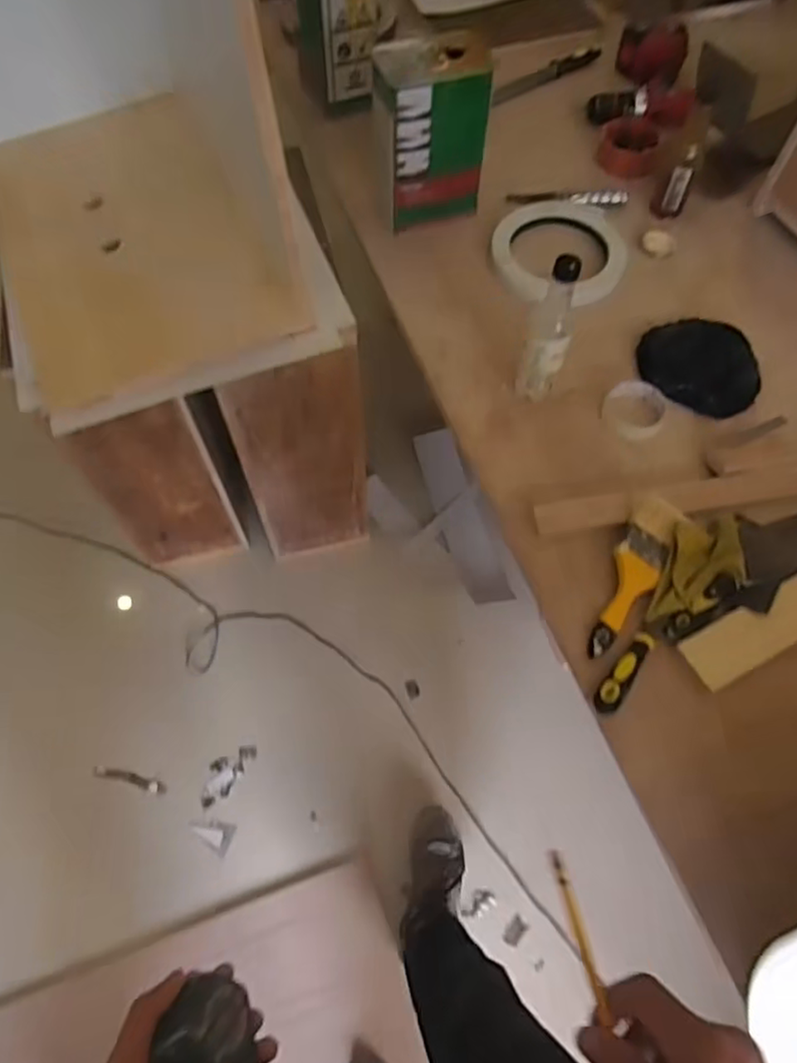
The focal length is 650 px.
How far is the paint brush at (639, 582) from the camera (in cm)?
75.4
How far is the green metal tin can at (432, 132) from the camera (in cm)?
98.3
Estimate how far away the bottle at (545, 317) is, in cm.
82.2
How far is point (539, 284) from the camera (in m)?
1.009
